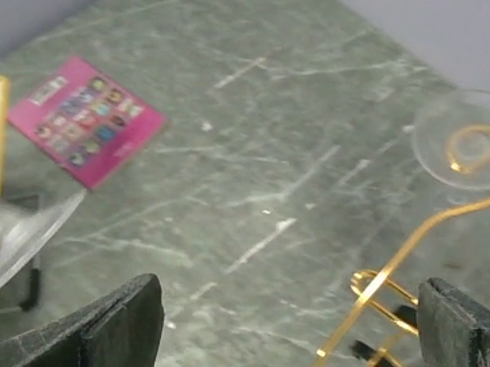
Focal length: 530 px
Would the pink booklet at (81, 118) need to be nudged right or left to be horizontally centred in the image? right
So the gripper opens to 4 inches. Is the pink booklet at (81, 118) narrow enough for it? nope
